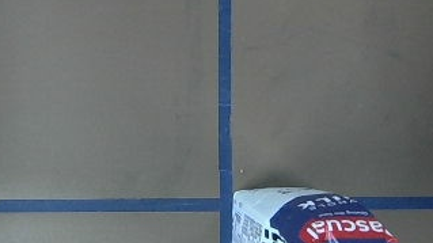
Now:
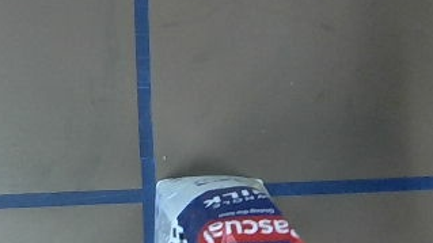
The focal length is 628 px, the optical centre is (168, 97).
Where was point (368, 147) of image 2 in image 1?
[430, 166]
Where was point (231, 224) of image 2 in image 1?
[331, 223]
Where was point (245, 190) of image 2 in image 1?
[335, 196]
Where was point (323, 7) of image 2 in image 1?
[391, 36]
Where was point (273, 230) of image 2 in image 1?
[369, 229]
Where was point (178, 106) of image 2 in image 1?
[256, 123]
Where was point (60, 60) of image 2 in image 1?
[150, 77]
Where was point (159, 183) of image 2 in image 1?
[236, 194]
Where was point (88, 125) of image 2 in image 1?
[173, 137]
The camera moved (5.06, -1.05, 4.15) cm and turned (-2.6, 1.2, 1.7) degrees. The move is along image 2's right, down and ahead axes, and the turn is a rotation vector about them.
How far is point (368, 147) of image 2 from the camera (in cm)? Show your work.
In image 1: (430, 166)
Lens distortion: small
Without the rotation = (430, 166) rotated by (2.6, -1.2, -1.7) degrees = (415, 129)
Disparity in x = 415 - 368 = 47 px
Pixels from centre = 415 - 168 = 247 px
Depth = (focal length * move right - pixels from centre * move ahead) / disparity = (628 * 5.06 - 247 * 4.15) / 47 = (3177.68 - 1025.05) / 47 = 2152.63 / 47 = 45.8 cm
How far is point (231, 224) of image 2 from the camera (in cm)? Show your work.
In image 1: (331, 223)
Lens distortion: small
Without the rotation = (331, 223) rotated by (2.6, -1.2, -1.7) degrees = (319, 188)
Disparity in x = 319 - 231 = 88 px
Pixels from centre = 319 - 168 = 151 px
Depth = (focal length * move right - pixels from centre * move ahead) / disparity = (628 * 5.06 - 151 * 4.15) / 88 = (3177.68 - 626.65) / 88 = 2551.03 / 88 = 29.0 cm
